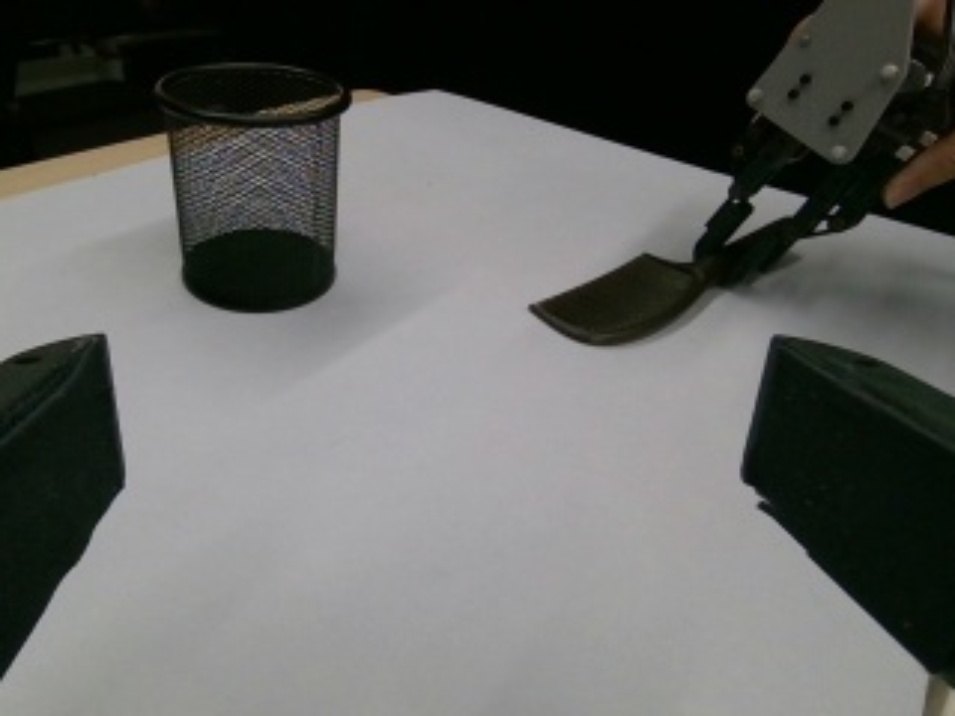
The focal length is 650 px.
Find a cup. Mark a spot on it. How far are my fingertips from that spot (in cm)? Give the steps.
Where the fingertips would meet: pixel (449, 395), depth ≈ 11.2 cm
Cup: pixel (240, 258), depth ≈ 31.1 cm
Ahead = object depth − fingertip depth = 31.1 − 11.2 = 19.9 cm
Right of the fingertips ≈ -8.1 cm
Down from the fingertips ≈ -5.4 cm
Straight-line distance = √(ahead² + right² + down²) = √(19.9² + (-8.1)² + (-5.4)²) = 22.2 cm
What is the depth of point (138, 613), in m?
0.195
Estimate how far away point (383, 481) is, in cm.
24.6
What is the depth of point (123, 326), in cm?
31.2
